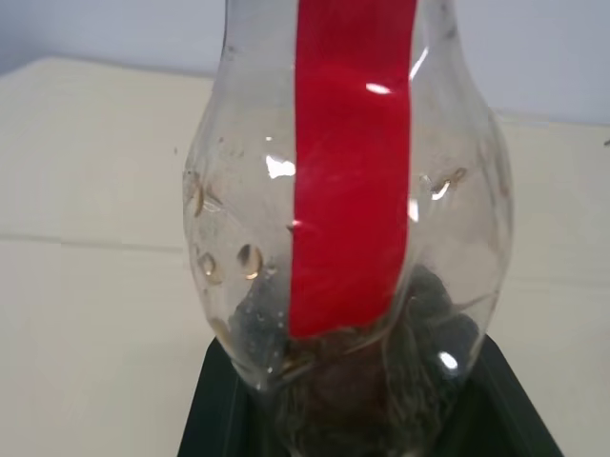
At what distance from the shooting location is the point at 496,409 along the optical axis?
2.39 inches

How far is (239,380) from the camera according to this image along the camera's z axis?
2.49 inches

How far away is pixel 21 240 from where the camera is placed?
228 millimetres

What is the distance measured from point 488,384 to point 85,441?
0.15 metres

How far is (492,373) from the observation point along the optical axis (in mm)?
67

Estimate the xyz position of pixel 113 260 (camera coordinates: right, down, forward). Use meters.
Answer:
(-0.112, 0.019, 0.223)

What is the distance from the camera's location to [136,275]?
21.4 centimetres

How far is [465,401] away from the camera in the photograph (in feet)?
0.22

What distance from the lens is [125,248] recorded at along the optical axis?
0.759 ft

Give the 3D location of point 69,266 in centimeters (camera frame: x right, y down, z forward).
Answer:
(-13.5, 2.2, 21.6)

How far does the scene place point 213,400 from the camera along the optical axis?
6.2cm

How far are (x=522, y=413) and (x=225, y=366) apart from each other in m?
0.05

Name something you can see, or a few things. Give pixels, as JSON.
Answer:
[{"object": "bottle", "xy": [354, 191]}]
